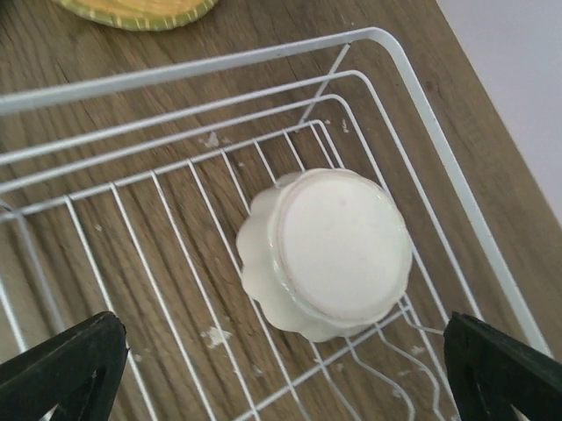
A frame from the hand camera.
Which one is farther, camera-wise: pixel column 515, row 30 or pixel column 346, row 284? Answer: Pixel column 515, row 30.
Pixel column 136, row 221 or pixel column 363, row 86: which one is nearer the camera? Answer: Pixel column 136, row 221.
Let me know whether pixel column 351, row 350 is farther from the camera than 10 centimetres. (yes/no) Answer: Yes.
How long would a straight line from pixel column 351, row 350 to pixel column 523, row 70 be? Answer: 38.6 centimetres.
pixel column 523, row 70 further than 24 centimetres from cam
(yes/no) Answer: Yes.
Need depth of pixel column 82, row 73 from the camera. Answer: 27.4 centimetres.
